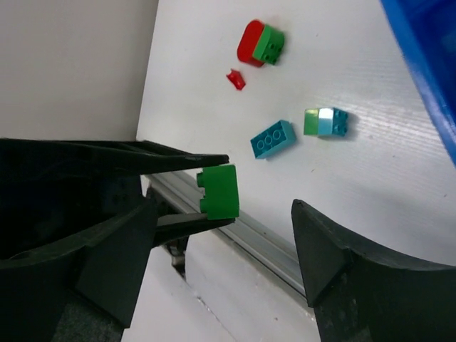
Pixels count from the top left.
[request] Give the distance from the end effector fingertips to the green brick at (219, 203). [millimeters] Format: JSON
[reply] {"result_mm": 19}
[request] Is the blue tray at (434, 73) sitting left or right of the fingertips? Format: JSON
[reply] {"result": "right"}
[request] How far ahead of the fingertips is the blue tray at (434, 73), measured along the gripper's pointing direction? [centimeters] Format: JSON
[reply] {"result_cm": 10.7}
